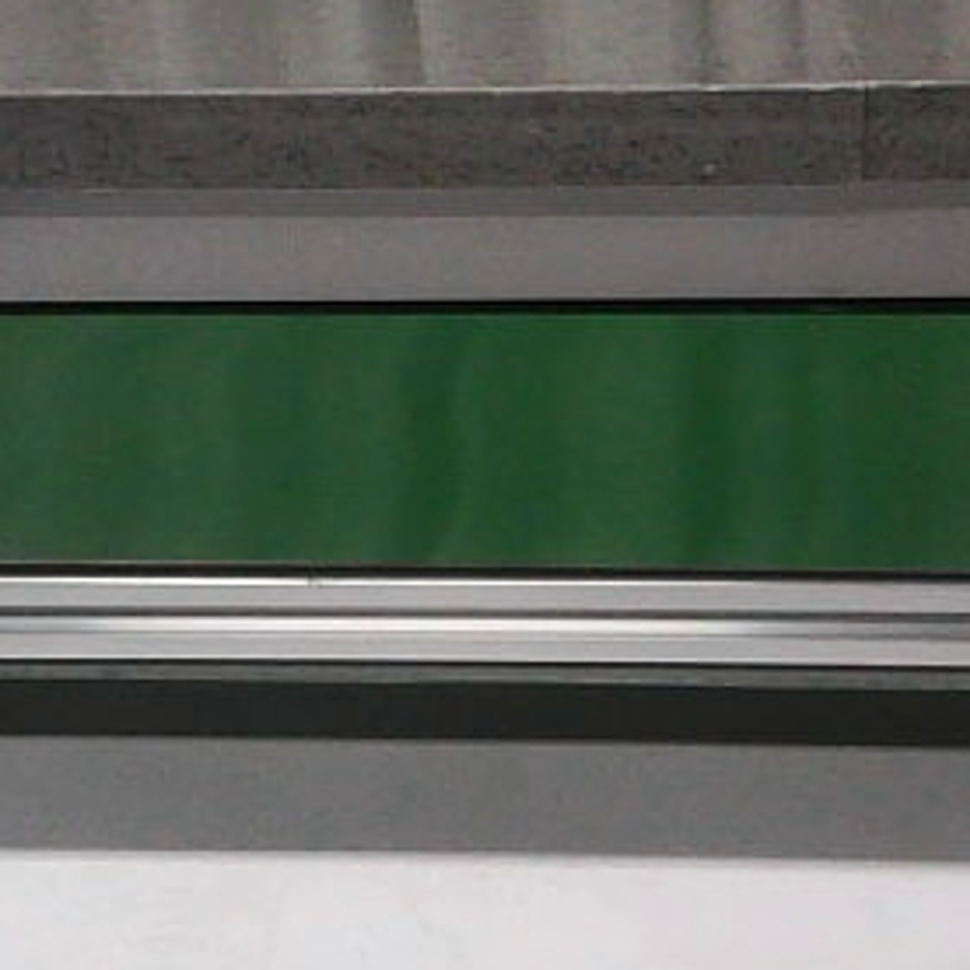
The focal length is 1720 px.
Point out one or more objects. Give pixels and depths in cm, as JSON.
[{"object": "aluminium conveyor front rail", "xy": [36, 625], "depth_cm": 36.9}]
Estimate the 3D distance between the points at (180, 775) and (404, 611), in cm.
8.2
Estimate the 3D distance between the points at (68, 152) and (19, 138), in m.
0.019
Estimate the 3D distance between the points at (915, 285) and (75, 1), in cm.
88.0
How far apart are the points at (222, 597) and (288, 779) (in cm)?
6.2
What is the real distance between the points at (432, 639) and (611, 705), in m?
0.080
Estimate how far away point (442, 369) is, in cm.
45.8
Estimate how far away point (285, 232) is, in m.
0.690
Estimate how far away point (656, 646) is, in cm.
36.6
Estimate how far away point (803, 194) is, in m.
0.674
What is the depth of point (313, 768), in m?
0.409
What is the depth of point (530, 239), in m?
0.691
